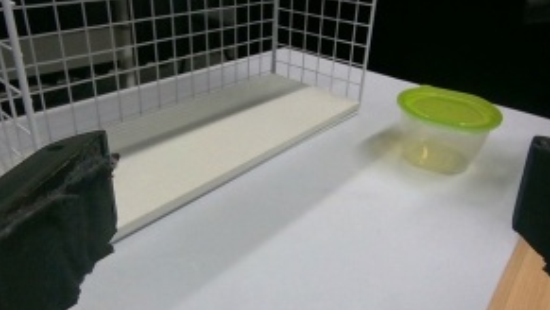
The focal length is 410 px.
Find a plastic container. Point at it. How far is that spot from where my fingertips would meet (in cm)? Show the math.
Where the fingertips would meet: pixel (311, 161), depth ~ 11.4 cm
Plastic container: pixel (446, 127), depth ~ 38.7 cm
Forward = object depth - fingertip depth = 38.7 - 11.4 = 27.3 cm
Right of the fingertips ~ 15.2 cm
Down from the fingertips ~ -1.4 cm
Total distance = sqrt(forward**2 + right**2 + down**2) = sqrt(27.3**2 + 15.2**2 + (-1.4)**2) = 31.3 cm
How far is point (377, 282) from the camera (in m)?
0.286
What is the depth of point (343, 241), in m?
0.324
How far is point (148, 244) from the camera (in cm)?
30.5
